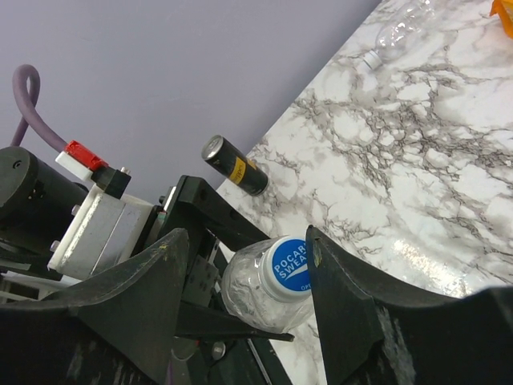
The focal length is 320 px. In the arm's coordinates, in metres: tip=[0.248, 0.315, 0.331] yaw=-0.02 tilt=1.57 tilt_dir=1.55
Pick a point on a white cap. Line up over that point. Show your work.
White cap: pixel (284, 276)
Going straight down, the gripper lands at: (428, 359)
Error right in the image ≈ 0.008 m (as if seen from straight overhead; perspective puts the point's pixel left of the landing spot)
Error up in the image ≈ -0.017 m (as if seen from straight overhead; perspective puts the point's pixel above the landing spot)
Image right, in the arm's axes = (cos(yaw), sin(yaw)) = (cos(-0.02), sin(-0.02)) = (1.000, -0.020)
Image up, in the arm's axes = (-sin(yaw), cos(yaw)) = (0.020, 1.000)
Move = error right × image right + error up × image up = 0.008 × (1.000, -0.020) + (-0.017) × (0.020, 1.000) = (0.008, -0.017) m
New position = tip + move = (0.248, 0.315) + (0.008, -0.017) = (0.256, 0.298) m
Length of the move = √(0.008² + (-0.017)²) = 0.019 m
Lined up before moving (within 0.02 m)? 0.019 < 0.02, so yes
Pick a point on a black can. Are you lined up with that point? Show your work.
Black can: pixel (220, 152)
Going straight down, the gripper lands at: (428, 359)
Error right in the image ≈ -0.204 m
Error up in the image ≈ 0.338 m
Image right, in the arm's axes = (cos(yaw), sin(yaw)) = (cos(-0.02), sin(-0.02)) = (1.000, -0.020)
Image up, in the arm's axes = (-sin(yaw), cos(yaw)) = (0.020, 1.000)
Move = error right × image right + error up × image up = -0.204 × (1.000, -0.020) + 0.338 × (0.020, 1.000) = (-0.197, 0.342) m
New position = tip + move = (0.248, 0.315) + (-0.197, 0.342) = (0.051, 0.657) m
Length of the move = √((-0.197)² + 0.342²) = 0.395 m
Lined up (within 0.02 m)? 0.395 ≥ 0.02, so no
